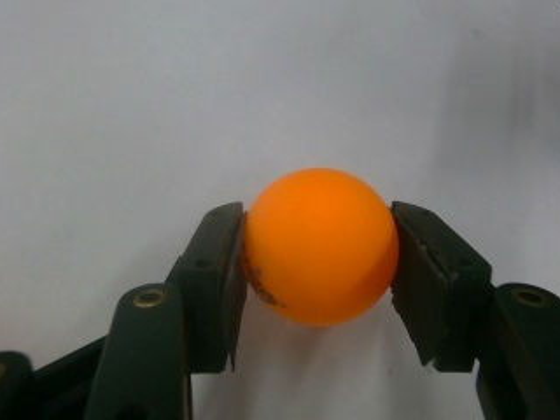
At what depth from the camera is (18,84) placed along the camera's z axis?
0.156 metres

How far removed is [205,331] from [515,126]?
0.617ft

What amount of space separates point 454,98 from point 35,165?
0.624 ft

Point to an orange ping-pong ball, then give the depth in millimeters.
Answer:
(321, 245), 71 millimeters

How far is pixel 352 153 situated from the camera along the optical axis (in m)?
0.162

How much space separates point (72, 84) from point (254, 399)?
144 millimetres

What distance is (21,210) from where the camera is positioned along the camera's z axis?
0.126 m

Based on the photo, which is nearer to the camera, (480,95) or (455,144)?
(455,144)

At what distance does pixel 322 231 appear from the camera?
0.072 m

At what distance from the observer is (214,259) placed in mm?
70

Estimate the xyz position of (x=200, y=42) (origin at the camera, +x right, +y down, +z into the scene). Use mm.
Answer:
(-39, -83, 187)

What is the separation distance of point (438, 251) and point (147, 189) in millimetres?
103

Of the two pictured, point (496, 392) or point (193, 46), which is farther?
point (193, 46)

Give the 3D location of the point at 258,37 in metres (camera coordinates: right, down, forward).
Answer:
(-0.011, -0.090, 0.197)

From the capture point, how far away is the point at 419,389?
0.374 ft

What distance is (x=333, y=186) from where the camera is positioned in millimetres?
77

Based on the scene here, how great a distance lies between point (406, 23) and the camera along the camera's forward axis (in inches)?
8.85

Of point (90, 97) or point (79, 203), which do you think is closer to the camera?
point (79, 203)
